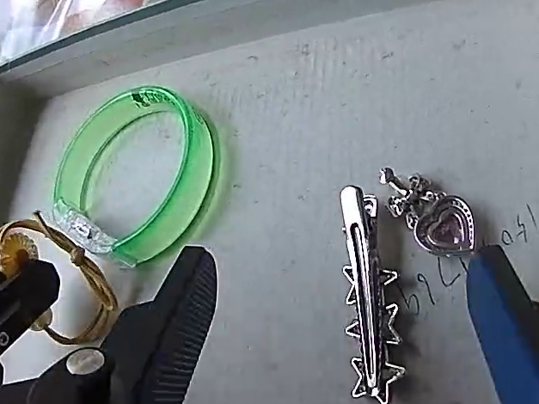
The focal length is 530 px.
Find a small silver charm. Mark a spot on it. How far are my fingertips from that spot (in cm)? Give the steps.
Where the fingertips would meet: pixel (343, 271), depth ≈ 12.9 cm
Small silver charm: pixel (437, 219), depth ≈ 15.5 cm
Ahead = object depth - fingertip depth = 15.5 - 12.9 = 2.6 cm
Right of the fingertips ≈ 2.8 cm
Down from the fingertips ≈ -0.8 cm
Straight-line distance = √(ahead² + right² + down²) = √(2.6² + 2.8² + (-0.8)²) = 3.9 cm
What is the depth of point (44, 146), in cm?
24.6
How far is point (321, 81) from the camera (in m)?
0.20
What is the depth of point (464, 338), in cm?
13.8
